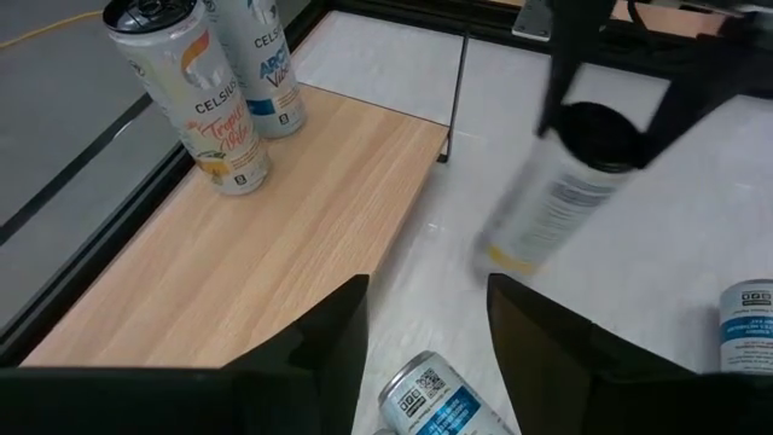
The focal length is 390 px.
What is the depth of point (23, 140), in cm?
166.0
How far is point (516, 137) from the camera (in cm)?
44.0
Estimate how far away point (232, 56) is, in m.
0.308
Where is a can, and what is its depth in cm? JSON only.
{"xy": [162, 35], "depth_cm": 22.3}
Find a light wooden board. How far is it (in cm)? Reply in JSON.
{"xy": [232, 261], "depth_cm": 31.4}
